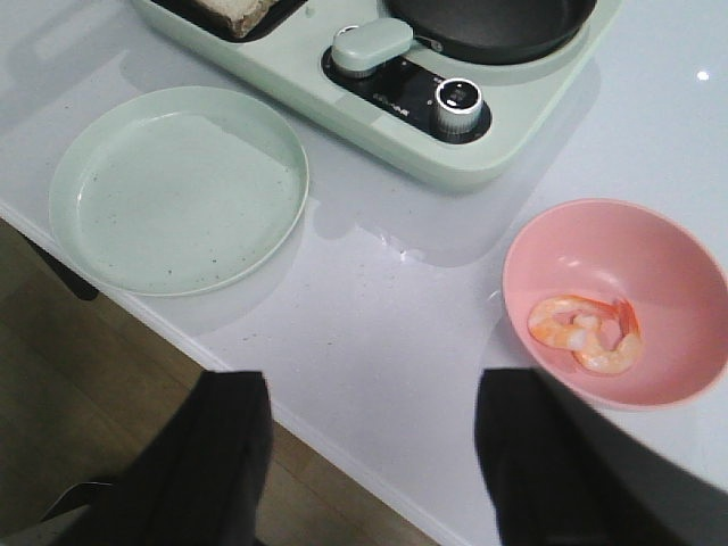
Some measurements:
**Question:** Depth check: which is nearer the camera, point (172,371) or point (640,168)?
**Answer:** point (640,168)

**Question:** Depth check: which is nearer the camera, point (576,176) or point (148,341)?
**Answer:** point (576,176)

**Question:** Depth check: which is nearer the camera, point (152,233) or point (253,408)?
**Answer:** point (253,408)

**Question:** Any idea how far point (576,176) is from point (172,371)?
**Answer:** about 96.3 cm

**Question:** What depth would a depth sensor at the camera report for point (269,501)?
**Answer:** about 103.5 cm

